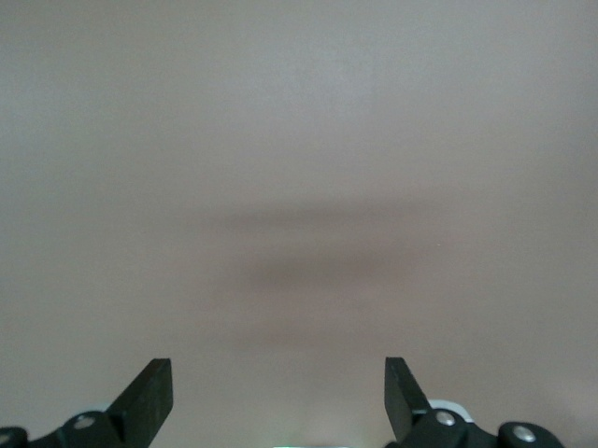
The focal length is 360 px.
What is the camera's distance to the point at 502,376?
0.607 m

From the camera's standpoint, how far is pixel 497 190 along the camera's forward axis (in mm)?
525

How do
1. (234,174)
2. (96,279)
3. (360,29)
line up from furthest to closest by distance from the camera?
(96,279)
(234,174)
(360,29)

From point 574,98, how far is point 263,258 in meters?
0.493

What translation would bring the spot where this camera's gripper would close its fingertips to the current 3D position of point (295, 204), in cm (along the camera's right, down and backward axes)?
(0.1, -9.7, -38.6)

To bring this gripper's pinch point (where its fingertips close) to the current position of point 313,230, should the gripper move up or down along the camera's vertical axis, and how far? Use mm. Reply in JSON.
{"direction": "up", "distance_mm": 59}

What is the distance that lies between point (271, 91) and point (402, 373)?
45.4cm

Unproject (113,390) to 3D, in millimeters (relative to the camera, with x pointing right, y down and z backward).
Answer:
(-347, 300, -662)

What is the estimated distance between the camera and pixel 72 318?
0.623 m

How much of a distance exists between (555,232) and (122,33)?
686mm

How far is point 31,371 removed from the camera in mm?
658

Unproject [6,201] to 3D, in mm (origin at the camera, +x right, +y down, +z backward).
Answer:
(-470, -43, -570)

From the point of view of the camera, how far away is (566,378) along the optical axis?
60.2cm

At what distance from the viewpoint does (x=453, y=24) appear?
470 millimetres

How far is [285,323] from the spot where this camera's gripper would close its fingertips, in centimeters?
45.1

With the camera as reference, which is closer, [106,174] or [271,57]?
[271,57]

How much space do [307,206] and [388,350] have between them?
0.917 ft

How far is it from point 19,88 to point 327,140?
454mm

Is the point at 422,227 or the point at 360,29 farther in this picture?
the point at 422,227

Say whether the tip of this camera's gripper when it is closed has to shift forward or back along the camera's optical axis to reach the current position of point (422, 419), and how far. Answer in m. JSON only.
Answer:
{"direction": "back", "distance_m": 0.056}

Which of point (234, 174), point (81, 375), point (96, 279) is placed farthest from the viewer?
point (81, 375)

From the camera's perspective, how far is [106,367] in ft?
2.123

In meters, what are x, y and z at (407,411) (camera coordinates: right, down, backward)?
(0.034, 0.059, -0.116)

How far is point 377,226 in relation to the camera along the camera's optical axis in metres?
0.551

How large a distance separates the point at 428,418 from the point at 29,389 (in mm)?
822

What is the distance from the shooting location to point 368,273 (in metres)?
0.572

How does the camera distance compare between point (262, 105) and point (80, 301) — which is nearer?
point (262, 105)
